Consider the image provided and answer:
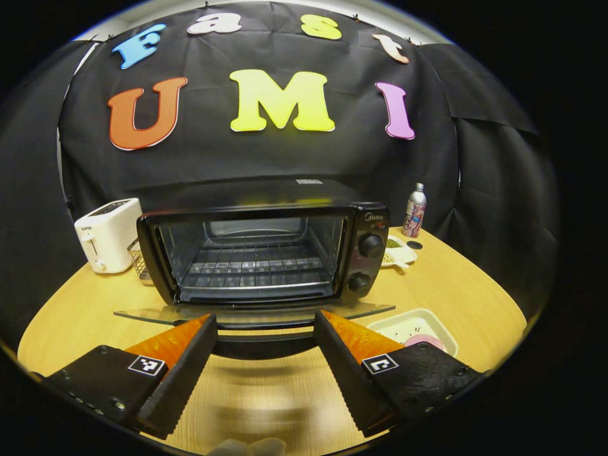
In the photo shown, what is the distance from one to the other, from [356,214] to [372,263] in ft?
0.27

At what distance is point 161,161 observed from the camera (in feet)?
1.54

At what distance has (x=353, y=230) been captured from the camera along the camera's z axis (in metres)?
0.24

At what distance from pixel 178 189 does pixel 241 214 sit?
1.468 feet

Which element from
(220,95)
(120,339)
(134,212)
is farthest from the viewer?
(220,95)

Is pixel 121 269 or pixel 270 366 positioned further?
pixel 121 269

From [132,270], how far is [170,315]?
212 mm

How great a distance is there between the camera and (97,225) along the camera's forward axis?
9.90 inches

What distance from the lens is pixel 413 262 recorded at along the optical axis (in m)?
0.43

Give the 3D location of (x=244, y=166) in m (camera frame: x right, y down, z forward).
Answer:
(-0.168, -0.206, 0.552)

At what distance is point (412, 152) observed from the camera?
26.79 inches

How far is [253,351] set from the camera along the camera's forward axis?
125 millimetres

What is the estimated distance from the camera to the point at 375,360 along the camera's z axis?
0.231ft

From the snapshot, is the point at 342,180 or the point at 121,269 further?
the point at 342,180

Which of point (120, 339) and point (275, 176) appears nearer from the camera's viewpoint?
point (120, 339)

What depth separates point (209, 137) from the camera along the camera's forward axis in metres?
0.49

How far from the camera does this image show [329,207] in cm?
22.4

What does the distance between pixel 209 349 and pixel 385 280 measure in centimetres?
34.4

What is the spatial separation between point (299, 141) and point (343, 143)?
0.15 m

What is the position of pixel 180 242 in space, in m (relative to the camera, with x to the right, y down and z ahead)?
(-0.194, 0.026, 0.276)

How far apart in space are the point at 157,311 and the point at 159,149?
1.705 feet

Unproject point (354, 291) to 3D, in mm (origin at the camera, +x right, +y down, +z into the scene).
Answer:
(74, 99, 269)

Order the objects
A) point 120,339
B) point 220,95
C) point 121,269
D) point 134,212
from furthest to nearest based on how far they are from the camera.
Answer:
1. point 220,95
2. point 134,212
3. point 121,269
4. point 120,339
